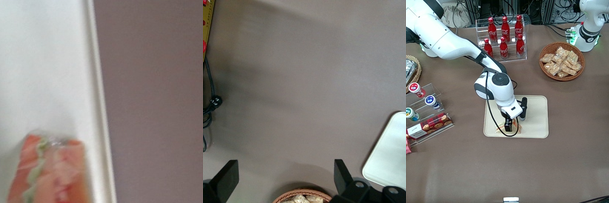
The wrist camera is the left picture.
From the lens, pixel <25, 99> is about 9 in away.
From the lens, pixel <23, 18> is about 9 in away.
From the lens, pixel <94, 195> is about 9 in away.
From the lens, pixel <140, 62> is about 11 in away.
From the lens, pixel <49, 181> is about 8 in away.
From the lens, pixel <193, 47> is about 11 in away.
